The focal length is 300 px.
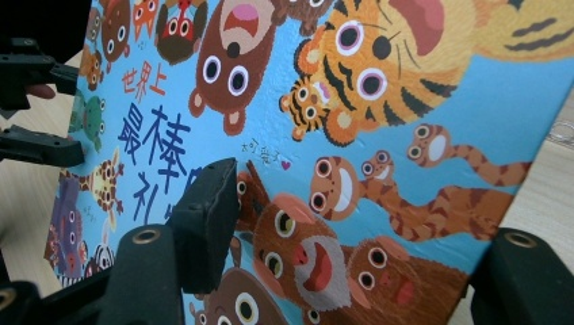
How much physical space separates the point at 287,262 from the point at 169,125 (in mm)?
86

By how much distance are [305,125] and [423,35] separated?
0.035 m

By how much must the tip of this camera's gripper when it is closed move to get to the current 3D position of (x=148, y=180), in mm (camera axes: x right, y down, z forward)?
(-78, 3, 35)

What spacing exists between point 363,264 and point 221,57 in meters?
0.082

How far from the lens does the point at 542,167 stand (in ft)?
0.611

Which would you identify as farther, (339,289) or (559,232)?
(559,232)

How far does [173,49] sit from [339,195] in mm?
103

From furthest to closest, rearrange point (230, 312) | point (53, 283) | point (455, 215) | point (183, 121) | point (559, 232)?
point (53, 283) → point (559, 232) → point (183, 121) → point (230, 312) → point (455, 215)

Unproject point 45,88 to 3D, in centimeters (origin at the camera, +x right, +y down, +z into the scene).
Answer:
(-18.7, -5.7, 22.7)

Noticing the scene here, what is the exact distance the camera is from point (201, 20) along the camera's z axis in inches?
4.53

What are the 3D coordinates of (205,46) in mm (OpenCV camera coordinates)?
(-31, -44, 112)

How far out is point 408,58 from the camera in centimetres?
6.6

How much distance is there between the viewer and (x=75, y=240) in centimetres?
20.4

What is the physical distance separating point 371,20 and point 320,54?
15mm

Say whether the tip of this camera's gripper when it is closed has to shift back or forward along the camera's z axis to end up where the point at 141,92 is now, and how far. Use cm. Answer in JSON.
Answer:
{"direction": "forward", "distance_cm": 4.6}

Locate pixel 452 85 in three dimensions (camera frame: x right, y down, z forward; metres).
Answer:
(0.035, -0.016, 0.061)

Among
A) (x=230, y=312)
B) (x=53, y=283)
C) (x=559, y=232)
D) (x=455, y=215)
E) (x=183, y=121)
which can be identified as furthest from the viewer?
(x=53, y=283)

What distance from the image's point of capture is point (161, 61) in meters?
0.140

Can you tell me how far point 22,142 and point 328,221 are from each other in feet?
0.662

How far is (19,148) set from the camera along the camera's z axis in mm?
180

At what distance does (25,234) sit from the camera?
0.918ft

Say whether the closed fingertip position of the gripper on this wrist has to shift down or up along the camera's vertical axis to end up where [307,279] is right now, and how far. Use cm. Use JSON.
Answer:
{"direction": "down", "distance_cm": 2.7}

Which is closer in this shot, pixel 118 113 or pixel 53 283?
pixel 118 113

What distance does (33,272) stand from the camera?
0.253m

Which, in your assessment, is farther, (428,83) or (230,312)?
(230,312)

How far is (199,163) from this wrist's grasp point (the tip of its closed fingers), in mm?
43

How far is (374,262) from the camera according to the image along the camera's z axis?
7.2cm
